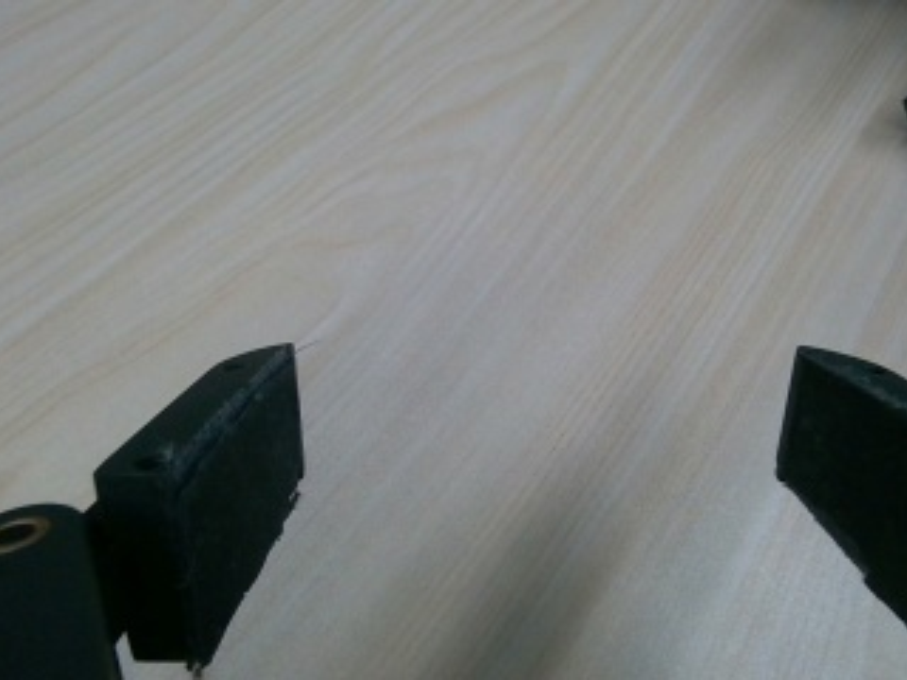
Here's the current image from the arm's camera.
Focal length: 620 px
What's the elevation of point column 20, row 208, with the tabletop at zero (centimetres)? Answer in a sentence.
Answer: Measured up from the tabletop, point column 20, row 208 is at 0.0 cm.
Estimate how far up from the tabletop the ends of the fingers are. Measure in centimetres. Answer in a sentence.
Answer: To bring its tips level with the tabletop, the hand must descend 4.6 cm.
